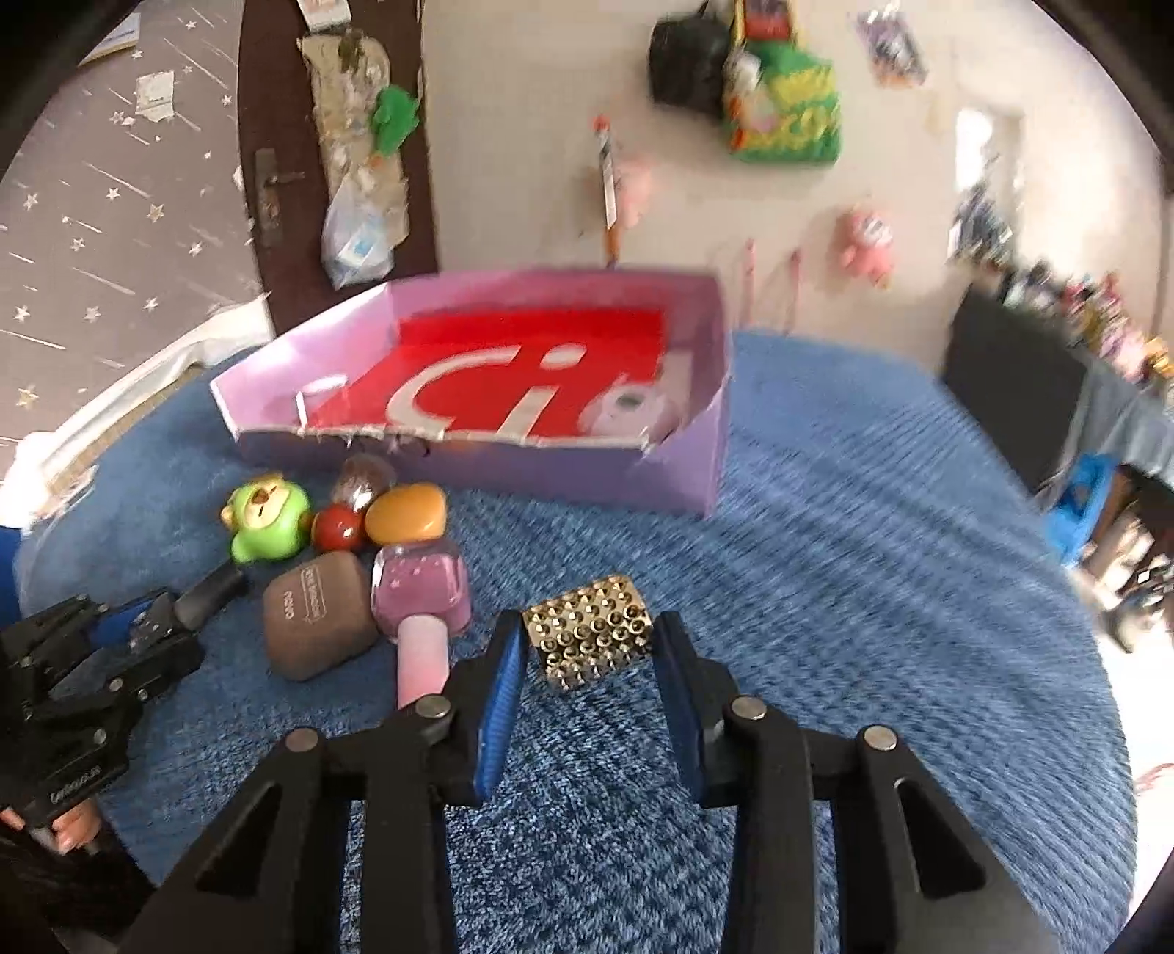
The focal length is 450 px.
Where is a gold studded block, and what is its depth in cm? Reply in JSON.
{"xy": [591, 630], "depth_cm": 10.8}
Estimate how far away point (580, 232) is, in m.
1.216
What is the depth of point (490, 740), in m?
0.073
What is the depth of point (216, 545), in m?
0.189
